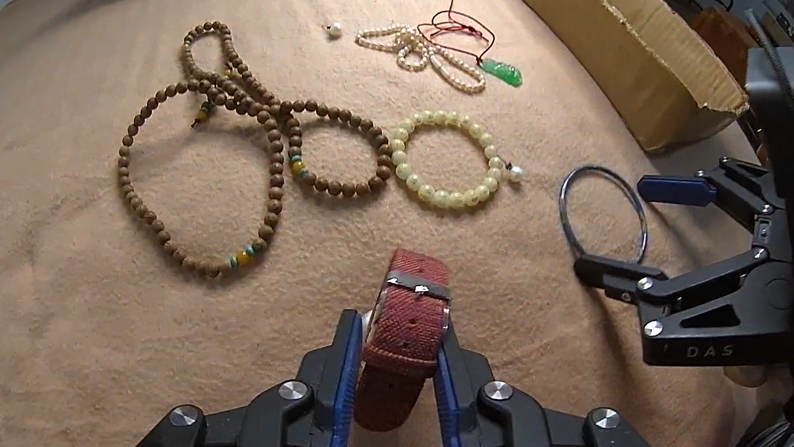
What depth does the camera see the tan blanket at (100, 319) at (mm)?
roughly 125 millimeters
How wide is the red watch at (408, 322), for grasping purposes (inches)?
roughly 0.8 inches
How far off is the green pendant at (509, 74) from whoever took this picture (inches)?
roughly 8.8 inches
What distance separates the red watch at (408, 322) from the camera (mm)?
roughly 97 millimeters
